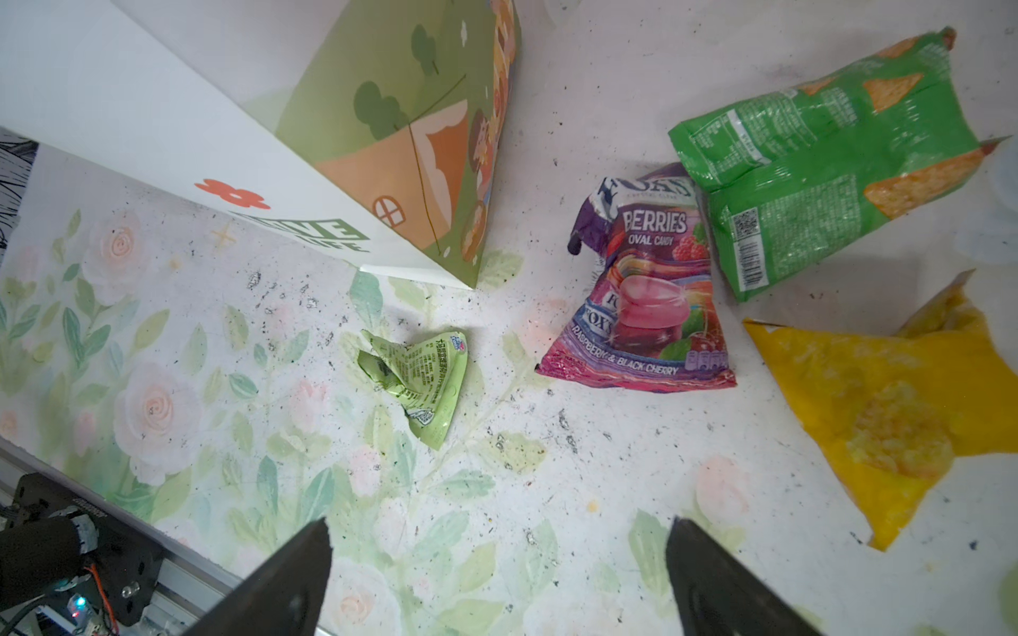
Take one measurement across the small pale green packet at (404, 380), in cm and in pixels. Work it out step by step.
True size ≈ 7.4 cm
Edges: (363, 371), (459, 393)
Size in the image = sqrt((459 - 363)^2 + (393 - 371)^2) = 98 px
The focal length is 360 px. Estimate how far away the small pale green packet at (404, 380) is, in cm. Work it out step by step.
Distance = focal length * true size / size in the image = 360 * 7.4 / 98 = 27.2 cm
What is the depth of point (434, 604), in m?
0.28
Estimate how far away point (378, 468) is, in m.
0.30
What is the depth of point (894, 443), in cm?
16.2
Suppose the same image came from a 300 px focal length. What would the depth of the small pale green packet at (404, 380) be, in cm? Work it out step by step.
Distance = focal length * true size / size in the image = 300 * 7.4 / 98 = 22.7 cm
